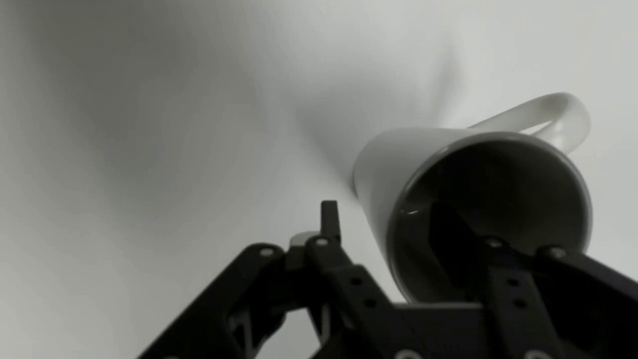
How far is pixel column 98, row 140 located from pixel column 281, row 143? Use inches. 4.8 inches
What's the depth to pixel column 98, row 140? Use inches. I'd say 9.6 inches.
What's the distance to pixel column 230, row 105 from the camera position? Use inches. 9.6 inches or so.
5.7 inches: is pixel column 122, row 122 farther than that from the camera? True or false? True.
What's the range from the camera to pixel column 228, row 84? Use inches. The depth is 9.5 inches.
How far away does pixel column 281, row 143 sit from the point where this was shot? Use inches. It's about 9.9 inches away.
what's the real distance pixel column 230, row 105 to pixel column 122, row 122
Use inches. Somewhere around 2.8 inches.
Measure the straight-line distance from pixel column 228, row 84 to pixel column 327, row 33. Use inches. ~2.9 inches
